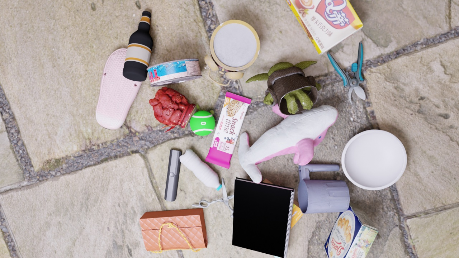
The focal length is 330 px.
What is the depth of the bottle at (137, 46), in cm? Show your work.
Endpoints: (146, 10), (132, 80)
Physical size ≈ 18.2 cm
Apparent size = √((146 − 132)² + (80 − 10)²) = 71 px
Distance = focal length × physical size / apparent size = 330 × 18.2 / 71 = 84.6 cm
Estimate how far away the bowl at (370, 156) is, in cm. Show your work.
Endpoints: (341, 160), (406, 160)
Physical size ≈ 16.2 cm
Apparent size = 406 − 341 = 65 px
Distance = focal length × physical size / apparent size = 330 × 16.2 / 65 = 82.2 cm
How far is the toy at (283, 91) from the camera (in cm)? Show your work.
Endpoints: (246, 83), (318, 83)
Physical size ≈ 16.9 cm
Apparent size = 318 − 246 = 72 px
Distance = focal length × physical size / apparent size = 330 × 16.9 / 72 = 77.5 cm
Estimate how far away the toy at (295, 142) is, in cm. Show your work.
Endpoints: (237, 153), (338, 116)
Physical size ≈ 26.4 cm
Apparent size = √((338 − 237)² + (153 − 116)²) = 108 px
Distance = focal length × physical size / apparent size = 330 × 26.4 / 108 = 80.7 cm
